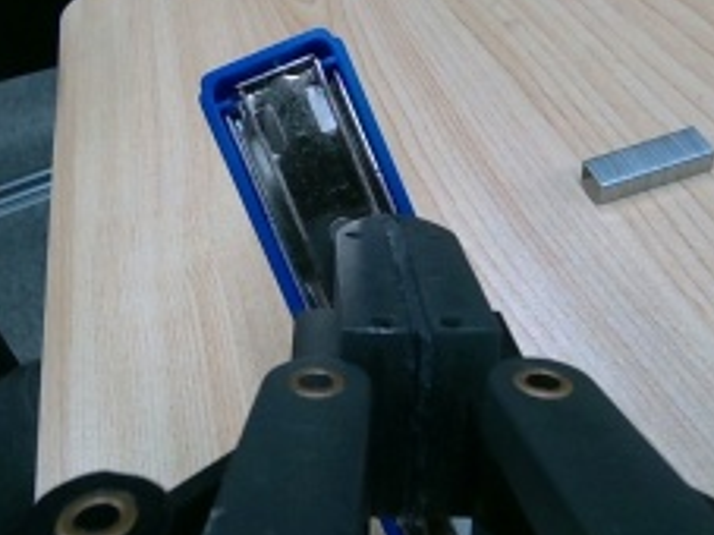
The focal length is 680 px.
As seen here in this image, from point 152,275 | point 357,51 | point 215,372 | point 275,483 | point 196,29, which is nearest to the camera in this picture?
point 275,483

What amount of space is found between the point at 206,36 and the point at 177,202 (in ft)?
0.360

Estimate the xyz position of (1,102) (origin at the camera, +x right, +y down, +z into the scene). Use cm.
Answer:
(-83.2, -38.6, 154.1)

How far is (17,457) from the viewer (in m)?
0.282

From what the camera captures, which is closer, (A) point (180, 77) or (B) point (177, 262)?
(B) point (177, 262)

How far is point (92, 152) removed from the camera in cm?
27.6

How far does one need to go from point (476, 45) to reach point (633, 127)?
0.075m

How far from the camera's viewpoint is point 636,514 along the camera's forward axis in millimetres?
55

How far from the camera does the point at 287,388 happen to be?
73 mm

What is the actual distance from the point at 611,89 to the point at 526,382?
0.634ft

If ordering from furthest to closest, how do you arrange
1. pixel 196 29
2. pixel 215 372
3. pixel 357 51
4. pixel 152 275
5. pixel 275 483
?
pixel 196 29, pixel 357 51, pixel 152 275, pixel 215 372, pixel 275 483

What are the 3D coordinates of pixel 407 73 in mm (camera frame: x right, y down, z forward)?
(20, -77, 267)

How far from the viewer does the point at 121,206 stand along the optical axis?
0.828ft

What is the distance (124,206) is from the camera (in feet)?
0.826

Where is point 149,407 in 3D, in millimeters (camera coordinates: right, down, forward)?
(-60, 40, 196)

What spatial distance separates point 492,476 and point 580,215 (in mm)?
151

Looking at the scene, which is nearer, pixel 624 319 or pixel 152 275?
pixel 624 319

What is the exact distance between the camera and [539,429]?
6.7cm

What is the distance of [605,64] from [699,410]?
135 millimetres

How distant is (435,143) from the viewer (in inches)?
9.44

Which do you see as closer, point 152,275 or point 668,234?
point 668,234

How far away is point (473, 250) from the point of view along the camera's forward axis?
0.208 metres
